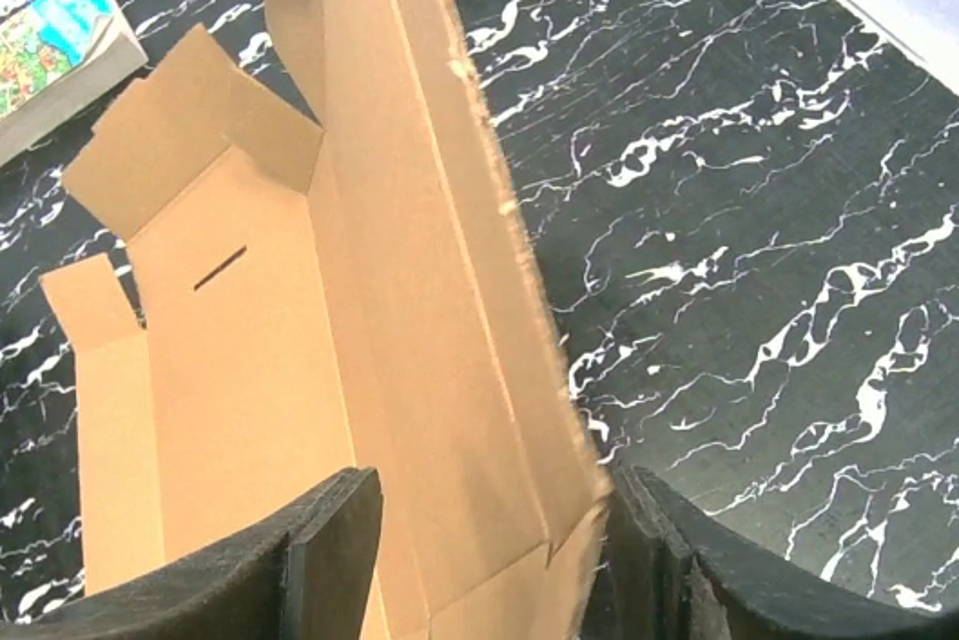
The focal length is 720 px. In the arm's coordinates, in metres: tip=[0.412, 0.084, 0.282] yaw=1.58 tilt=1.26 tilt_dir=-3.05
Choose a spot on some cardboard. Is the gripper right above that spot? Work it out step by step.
Cardboard: at (301, 347)
Spot straight below the gripper: (611, 602)
Gap right in the image ≈ -0.179 m
Gap up in the image ≈ 0.151 m
Image right, in the arm's axes = (cos(yaw), sin(yaw)) = (cos(1.58), sin(1.58)) = (-0.009, 1.000)
Image up, in the arm's axes = (-sin(yaw), cos(yaw)) = (-1.000, -0.009)
Move = gap right × image right + gap up × image up = -0.179 × (-0.009, 1.000) + 0.151 × (-1.000, -0.009) = (-0.149, -0.180) m
Target = tip + move = (0.412, 0.084) + (-0.149, -0.180) = (0.263, -0.096) m
Distance to move = √((-0.149)² + (-0.180)²) = 0.234 m
Lined up (within 0.02 m)? 0.234 ≥ 0.02, so no
